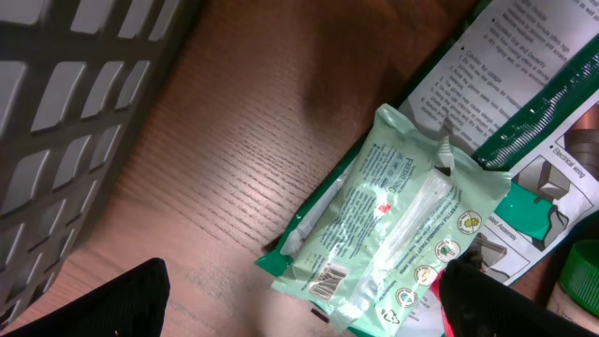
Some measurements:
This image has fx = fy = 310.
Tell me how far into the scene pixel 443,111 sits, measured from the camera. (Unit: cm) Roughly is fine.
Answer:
17
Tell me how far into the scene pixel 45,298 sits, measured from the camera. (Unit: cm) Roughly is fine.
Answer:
26
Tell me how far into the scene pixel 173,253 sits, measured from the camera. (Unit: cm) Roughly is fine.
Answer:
23
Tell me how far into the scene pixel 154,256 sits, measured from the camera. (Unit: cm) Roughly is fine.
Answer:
23
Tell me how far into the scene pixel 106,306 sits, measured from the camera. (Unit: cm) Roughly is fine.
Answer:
7
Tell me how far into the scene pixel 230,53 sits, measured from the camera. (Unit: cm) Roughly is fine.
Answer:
19
